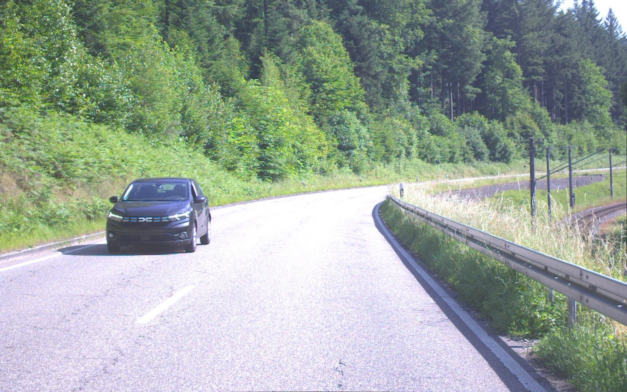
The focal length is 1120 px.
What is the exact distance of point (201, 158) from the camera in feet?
200

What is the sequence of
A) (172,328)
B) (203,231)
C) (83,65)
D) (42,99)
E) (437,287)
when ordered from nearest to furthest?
1. (172,328)
2. (437,287)
3. (203,231)
4. (42,99)
5. (83,65)

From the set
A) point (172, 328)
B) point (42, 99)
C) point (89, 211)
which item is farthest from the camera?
point (42, 99)

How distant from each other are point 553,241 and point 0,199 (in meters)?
13.9

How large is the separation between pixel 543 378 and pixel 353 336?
249 centimetres

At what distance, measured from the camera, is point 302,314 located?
1246cm

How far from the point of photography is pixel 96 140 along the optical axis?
118 ft

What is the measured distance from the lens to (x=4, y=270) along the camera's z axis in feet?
59.8

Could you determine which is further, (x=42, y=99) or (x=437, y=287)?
(x=42, y=99)

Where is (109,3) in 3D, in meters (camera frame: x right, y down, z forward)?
(-11.03, -10.24, 61.22)

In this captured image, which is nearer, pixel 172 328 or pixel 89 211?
pixel 172 328

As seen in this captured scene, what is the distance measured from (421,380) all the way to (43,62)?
28478mm

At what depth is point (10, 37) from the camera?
1257 inches

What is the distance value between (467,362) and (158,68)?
47877 mm

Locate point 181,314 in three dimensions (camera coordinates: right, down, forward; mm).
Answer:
(-1448, 1351, 12436)

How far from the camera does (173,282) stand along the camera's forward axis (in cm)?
1634

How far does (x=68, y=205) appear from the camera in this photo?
25457 mm

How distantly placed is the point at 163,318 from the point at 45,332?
1.43m

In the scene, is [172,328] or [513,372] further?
[172,328]

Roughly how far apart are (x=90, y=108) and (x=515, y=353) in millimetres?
30883

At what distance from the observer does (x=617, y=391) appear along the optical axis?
7.39 m

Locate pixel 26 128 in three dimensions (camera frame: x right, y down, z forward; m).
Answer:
(-7.69, -1.71, 30.26)

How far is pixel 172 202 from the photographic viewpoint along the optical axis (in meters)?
23.4
